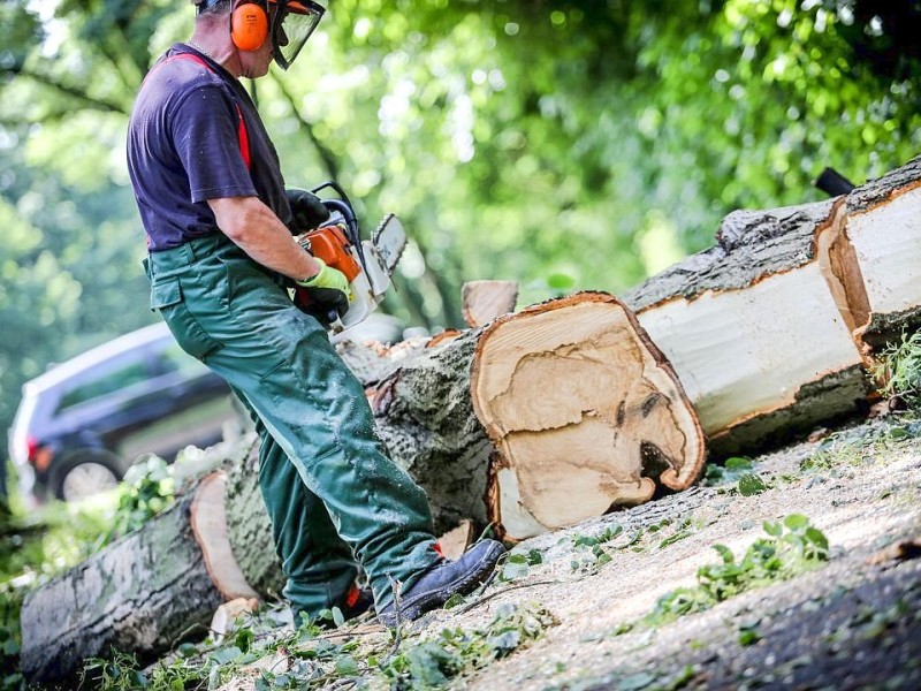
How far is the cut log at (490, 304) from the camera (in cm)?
940.6
